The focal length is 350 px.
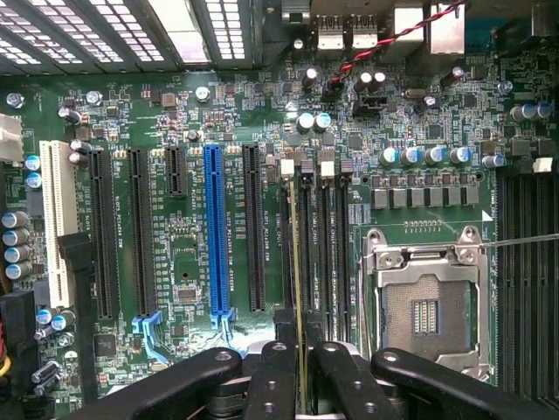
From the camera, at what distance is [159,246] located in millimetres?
193

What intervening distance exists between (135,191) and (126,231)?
0.025 metres

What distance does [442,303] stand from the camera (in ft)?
0.649

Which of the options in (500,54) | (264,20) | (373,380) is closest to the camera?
(373,380)

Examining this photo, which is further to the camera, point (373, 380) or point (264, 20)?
point (264, 20)

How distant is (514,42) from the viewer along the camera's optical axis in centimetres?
18.3

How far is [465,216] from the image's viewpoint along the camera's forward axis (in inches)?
7.83

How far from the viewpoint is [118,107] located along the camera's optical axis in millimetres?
189

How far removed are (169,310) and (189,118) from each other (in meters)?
0.108

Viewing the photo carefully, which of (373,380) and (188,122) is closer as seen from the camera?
(373,380)

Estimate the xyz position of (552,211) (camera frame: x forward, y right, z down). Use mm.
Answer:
(197, 159, -2)

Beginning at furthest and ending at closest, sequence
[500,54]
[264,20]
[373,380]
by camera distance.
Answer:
[500,54] → [264,20] → [373,380]

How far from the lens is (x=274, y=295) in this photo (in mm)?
196

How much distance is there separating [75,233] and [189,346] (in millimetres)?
89

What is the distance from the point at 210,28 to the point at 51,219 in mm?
124

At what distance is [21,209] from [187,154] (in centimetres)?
9.7

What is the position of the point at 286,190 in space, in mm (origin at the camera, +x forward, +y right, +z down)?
(190, 5, -13)

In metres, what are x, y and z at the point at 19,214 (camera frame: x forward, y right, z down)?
(0.184, -0.140, 0.000)

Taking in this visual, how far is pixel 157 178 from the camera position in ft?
0.628

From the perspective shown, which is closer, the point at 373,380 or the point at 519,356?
the point at 373,380

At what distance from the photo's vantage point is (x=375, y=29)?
176mm

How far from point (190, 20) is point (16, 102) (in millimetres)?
117

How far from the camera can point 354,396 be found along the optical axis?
0.079 metres
